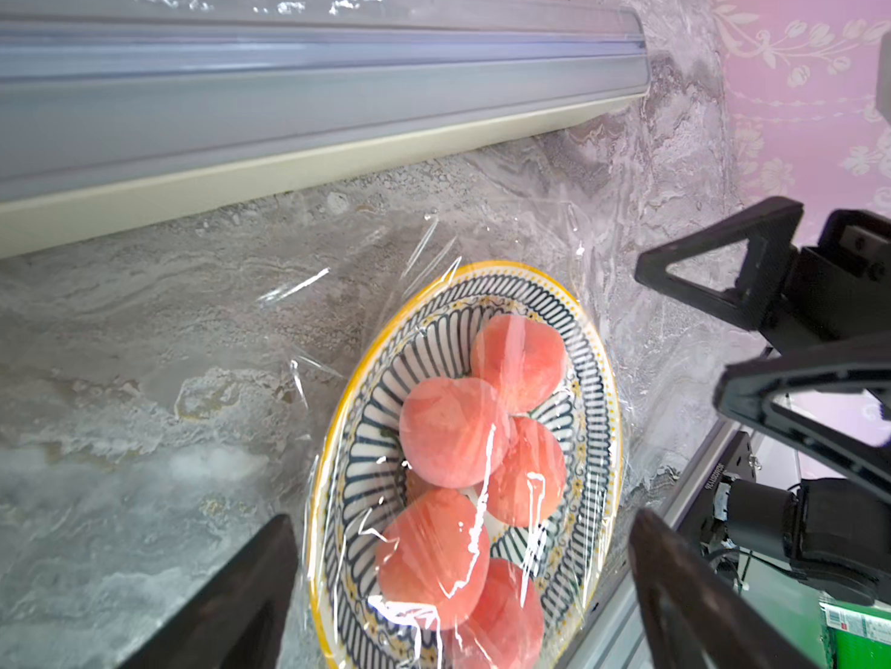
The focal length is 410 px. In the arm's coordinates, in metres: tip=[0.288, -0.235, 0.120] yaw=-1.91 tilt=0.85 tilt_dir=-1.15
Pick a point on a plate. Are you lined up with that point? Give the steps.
Plate: pixel (418, 349)
Going straight down, the gripper lands at: (336, 454)
Gap right in the image: about 0.050 m
Gap up in the image: about 0.035 m
Image right, in the arm's axes = (cos(yaw), sin(yaw)) = (cos(-1.91), sin(-1.91)) = (-0.333, -0.943)
Image up, in the arm's axes = (-sin(yaw), cos(yaw)) = (0.943, -0.333)
Move = gap right * image right + gap up * image up = 0.050 * (-0.333, -0.943) + 0.035 * (0.943, -0.333) = (0.016, -0.059) m
New position = tip + move = (0.288, -0.235) + (0.016, -0.059) = (0.304, -0.294) m
Distance to move = sqrt(0.016^2 + (-0.059)^2) = 0.061 m
Lined up (within 0.02 m)? 0.061 >= 0.02, so no
